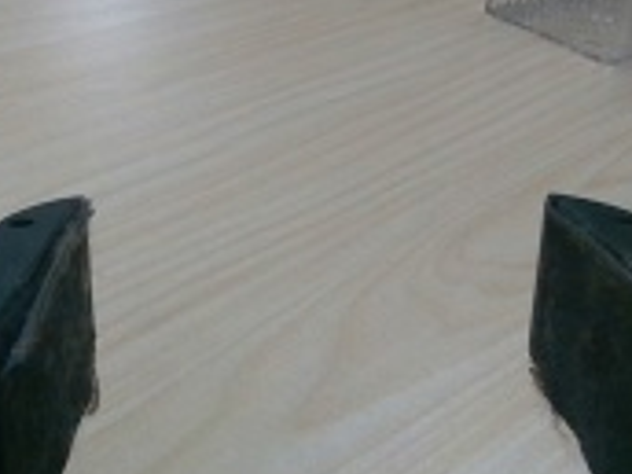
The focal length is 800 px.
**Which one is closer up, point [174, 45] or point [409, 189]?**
Point [409, 189]

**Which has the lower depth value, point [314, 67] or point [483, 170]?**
Point [483, 170]

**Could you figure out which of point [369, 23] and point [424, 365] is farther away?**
Point [369, 23]

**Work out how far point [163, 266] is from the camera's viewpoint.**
24 centimetres

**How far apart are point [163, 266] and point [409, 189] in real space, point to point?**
10 centimetres

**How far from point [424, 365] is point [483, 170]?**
11 centimetres

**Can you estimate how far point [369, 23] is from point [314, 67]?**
6 centimetres

